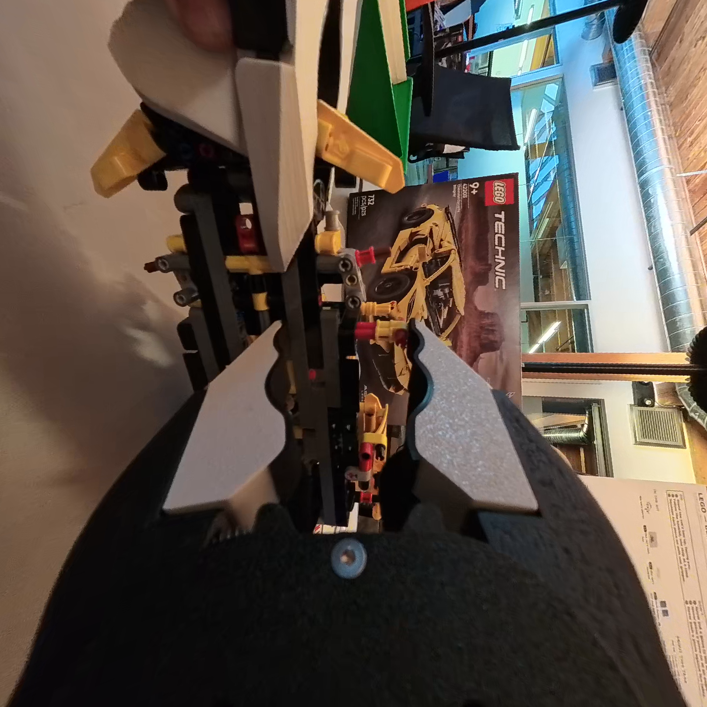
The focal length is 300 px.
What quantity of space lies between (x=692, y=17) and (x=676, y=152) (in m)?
1.412

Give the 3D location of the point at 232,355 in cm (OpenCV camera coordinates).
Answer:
(-5.8, 0.1, 14.1)

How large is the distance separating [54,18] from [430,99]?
3.275ft

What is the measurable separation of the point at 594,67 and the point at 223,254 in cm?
669.8

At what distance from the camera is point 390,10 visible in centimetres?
41.9

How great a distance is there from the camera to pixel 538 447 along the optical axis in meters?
0.073

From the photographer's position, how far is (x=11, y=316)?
0.393 ft

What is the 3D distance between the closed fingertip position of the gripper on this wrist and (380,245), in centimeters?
36.6

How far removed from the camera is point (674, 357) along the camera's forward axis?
209.2 centimetres

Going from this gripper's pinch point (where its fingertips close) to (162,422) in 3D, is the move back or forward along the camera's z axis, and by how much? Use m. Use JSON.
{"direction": "forward", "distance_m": 0.030}

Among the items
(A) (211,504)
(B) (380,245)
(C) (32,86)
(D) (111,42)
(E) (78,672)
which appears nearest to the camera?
(E) (78,672)

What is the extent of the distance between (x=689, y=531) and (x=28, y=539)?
2.303 feet

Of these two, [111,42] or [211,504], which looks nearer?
[211,504]

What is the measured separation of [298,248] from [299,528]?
14.1 centimetres

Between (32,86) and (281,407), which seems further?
(32,86)

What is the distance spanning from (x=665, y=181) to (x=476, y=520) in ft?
13.891

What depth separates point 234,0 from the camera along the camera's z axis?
0.219ft

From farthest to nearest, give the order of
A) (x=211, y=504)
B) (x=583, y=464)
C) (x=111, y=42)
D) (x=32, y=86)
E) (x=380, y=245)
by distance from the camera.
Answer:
(x=583, y=464)
(x=380, y=245)
(x=32, y=86)
(x=111, y=42)
(x=211, y=504)

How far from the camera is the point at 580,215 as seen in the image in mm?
3813

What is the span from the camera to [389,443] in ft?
2.107

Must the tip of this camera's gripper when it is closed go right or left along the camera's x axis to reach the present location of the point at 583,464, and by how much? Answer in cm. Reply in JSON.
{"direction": "right", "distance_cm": 315.0}

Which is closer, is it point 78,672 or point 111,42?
point 78,672

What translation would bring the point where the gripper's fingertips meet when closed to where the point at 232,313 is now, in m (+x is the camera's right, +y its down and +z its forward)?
(-0.053, -0.003, -0.020)

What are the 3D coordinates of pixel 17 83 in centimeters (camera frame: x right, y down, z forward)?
(-13.7, -11.0, 12.1)

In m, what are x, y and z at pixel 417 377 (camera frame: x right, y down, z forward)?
(0.022, 0.008, 0.103)

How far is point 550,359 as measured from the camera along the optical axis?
7.401 ft

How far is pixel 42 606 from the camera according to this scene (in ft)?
0.422
